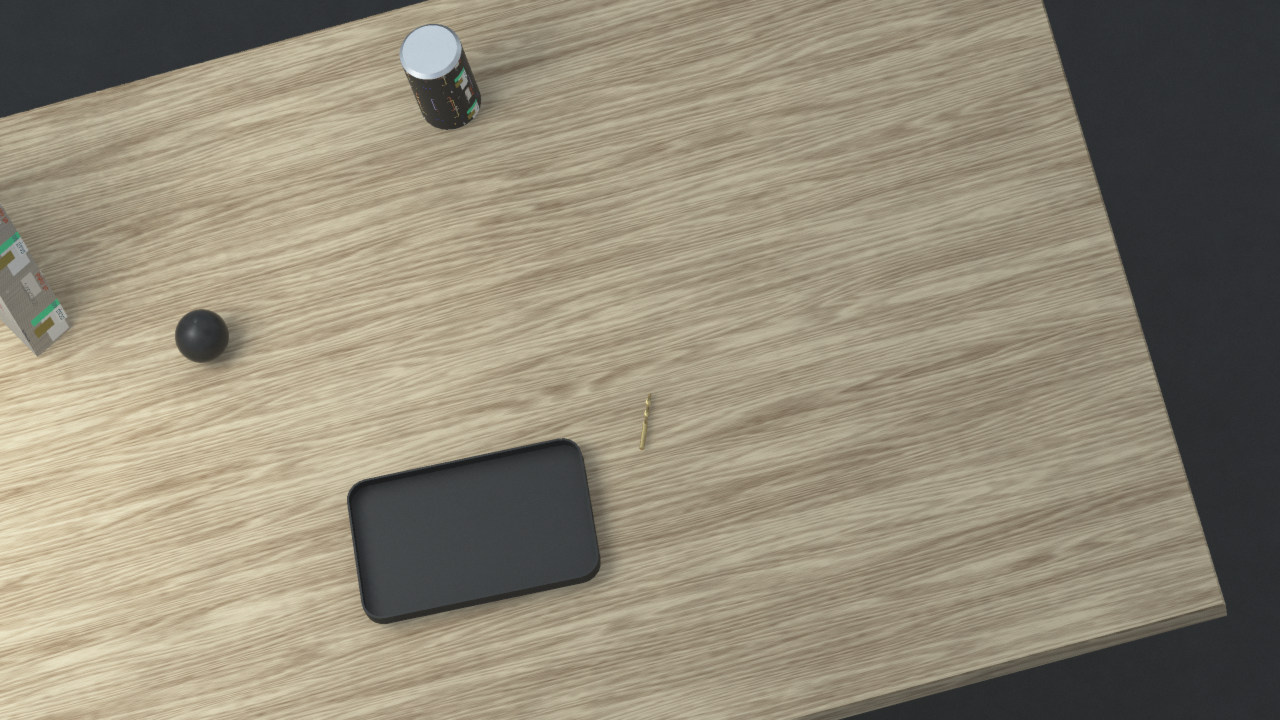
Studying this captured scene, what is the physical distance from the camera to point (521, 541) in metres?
5.095

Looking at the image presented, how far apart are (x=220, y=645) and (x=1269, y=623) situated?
49.59 inches

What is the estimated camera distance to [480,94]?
532.3cm

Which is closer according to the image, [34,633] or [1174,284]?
[34,633]

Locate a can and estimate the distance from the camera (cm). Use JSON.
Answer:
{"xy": [440, 76], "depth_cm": 521.0}

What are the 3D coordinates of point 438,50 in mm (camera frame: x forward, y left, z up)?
(5220, 211, 324)

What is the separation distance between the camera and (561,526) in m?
5.095

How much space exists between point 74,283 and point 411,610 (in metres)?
0.554

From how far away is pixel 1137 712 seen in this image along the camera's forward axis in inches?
221.12

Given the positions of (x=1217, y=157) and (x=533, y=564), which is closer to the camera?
(x=533, y=564)

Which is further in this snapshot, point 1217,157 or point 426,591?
point 1217,157

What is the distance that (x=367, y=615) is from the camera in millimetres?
5082

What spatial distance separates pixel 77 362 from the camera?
526.7cm

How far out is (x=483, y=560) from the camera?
5092 mm

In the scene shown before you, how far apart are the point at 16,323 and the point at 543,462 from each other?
0.575 meters

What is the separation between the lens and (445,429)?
516.6cm

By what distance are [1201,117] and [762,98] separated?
33.18 inches

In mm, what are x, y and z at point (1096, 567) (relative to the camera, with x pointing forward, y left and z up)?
(4988, -456, -207)
